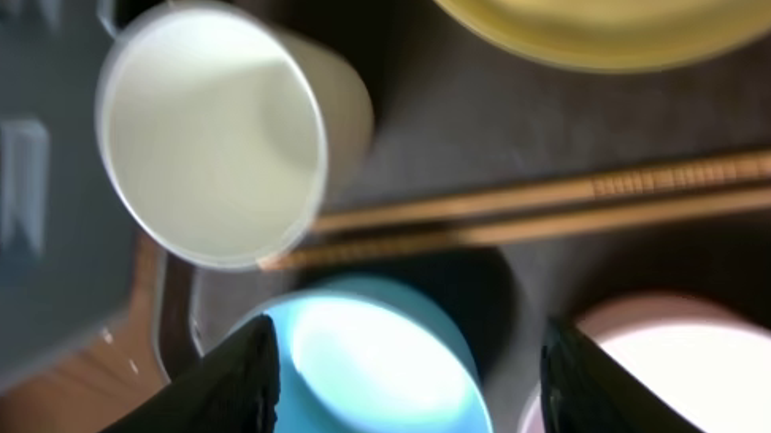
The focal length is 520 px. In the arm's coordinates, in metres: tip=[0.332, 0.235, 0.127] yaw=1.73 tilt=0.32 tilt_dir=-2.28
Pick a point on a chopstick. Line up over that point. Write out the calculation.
Chopstick: pixel (678, 208)
Where the gripper would land: (469, 197)
Error right in the image ≈ 0.083 m
Error up in the image ≈ 0.000 m
Image right, in the arm's axes = (cos(yaw), sin(yaw)) = (cos(1.73), sin(1.73)) = (-0.159, 0.987)
Image up, in the arm's axes = (-sin(yaw), cos(yaw)) = (-0.987, -0.159)
Move = error right × image right + error up × image up = 0.083 × (-0.159, 0.987) + 0.000 × (-0.987, -0.159) = (-0.013, 0.082) m
Goal = tip + move = (0.332, 0.235) + (-0.013, 0.082) = (0.319, 0.317) m
Distance to move = √((-0.013)² + 0.082²) = 0.083 m
Already lined up (within 0.02 m)? 0.083 ≥ 0.02, so no
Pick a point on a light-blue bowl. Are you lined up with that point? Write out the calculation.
Light-blue bowl: pixel (341, 421)
Where the gripper would land: (469, 197)
Error right in the image ≈ -0.061 m
Error up in the image ≈ -0.122 m
Image right, in the arm's axes = (cos(yaw), sin(yaw)) = (cos(1.73), sin(1.73)) = (-0.159, 0.987)
Image up, in the arm's axes = (-sin(yaw), cos(yaw)) = (-0.987, -0.159)
Move = error right × image right + error up × image up = -0.061 × (-0.159, 0.987) + (-0.122) × (-0.987, -0.159) = (0.130, -0.041) m
Goal = tip + move = (0.332, 0.235) + (0.130, -0.041) = (0.462, 0.194) m
Distance to move = √(0.130² + (-0.041)²) = 0.136 m
Lined up (within 0.02 m)? 0.136 ≥ 0.02, so no
